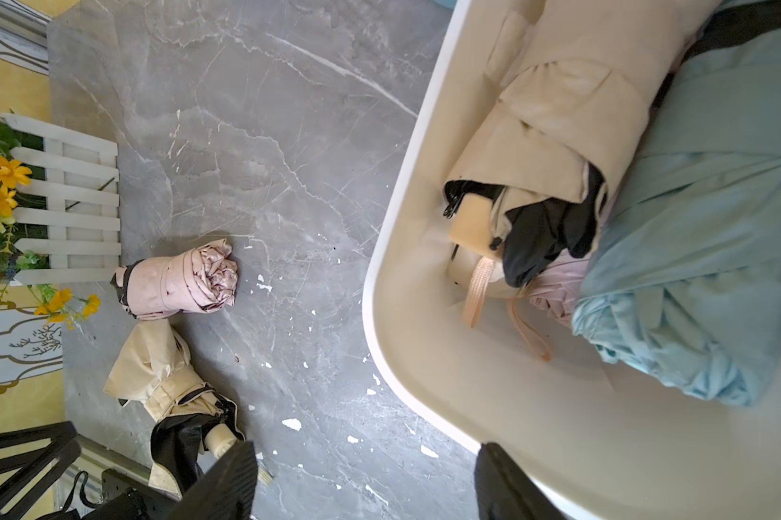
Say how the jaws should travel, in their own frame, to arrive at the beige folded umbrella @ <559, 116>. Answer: right 8.4 cm, then up 8.5 cm, then forward 8.8 cm
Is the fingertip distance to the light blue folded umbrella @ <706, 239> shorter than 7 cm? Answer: no
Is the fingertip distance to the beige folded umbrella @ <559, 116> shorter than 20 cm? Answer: yes
